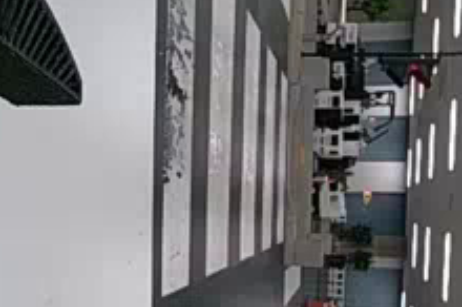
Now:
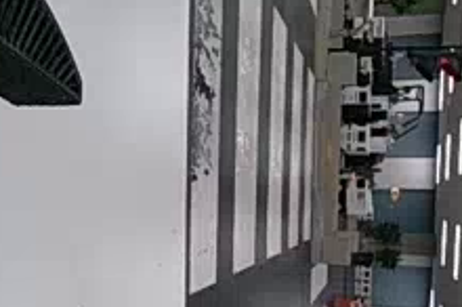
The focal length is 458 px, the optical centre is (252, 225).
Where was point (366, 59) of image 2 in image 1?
[339, 64]
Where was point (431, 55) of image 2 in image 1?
[402, 61]
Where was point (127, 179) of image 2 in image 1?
[91, 181]
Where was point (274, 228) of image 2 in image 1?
[247, 230]
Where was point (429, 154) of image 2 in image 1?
[400, 158]
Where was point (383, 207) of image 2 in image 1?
[355, 209]
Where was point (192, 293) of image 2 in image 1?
[164, 295]
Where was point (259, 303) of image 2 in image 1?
[232, 305]
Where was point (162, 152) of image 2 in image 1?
[128, 154]
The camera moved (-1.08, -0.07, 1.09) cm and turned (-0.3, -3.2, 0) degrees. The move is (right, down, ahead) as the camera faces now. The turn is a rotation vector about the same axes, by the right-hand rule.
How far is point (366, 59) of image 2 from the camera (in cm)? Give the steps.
Same point in image 1: (339, 64)
Lens distortion: small
With the camera's turn undone = (339, 64) rotated by (0.3, 3.2, 0) degrees = (366, 59)
Disparity in x = 366 - 366 = 0 px, too small to triangulate
Estimated depth ≈ 841.8 cm
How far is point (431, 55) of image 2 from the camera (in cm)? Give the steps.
Same point in image 1: (402, 61)
Lens distortion: small
With the camera's turn undone = (402, 61) rotated by (0.3, 3.2, 0) degrees = (431, 55)
Disparity in x = 431 - 431 = 0 px, too small to triangulate
Estimated depth ≈ 589.4 cm
